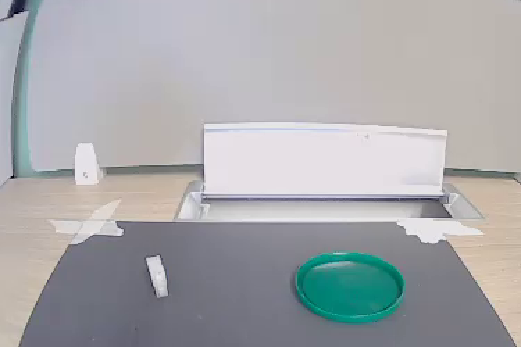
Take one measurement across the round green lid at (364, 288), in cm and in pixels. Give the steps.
True size ≈ 8.4 cm
Opposite edges: (296, 288), (403, 288)
Size in the image = 403 - 296 = 107 px
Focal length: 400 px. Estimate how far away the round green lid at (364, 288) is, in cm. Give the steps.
Depth = focal length · true size / size in the image = 400 · 8.4 / 107 = 31.4 cm
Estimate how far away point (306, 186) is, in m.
0.49
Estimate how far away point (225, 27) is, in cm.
41.3
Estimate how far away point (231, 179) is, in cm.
48.0
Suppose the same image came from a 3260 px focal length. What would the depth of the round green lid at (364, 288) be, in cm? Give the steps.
Depth = focal length · true size / size in the image = 3260 · 8.4 / 107 = 255.9 cm
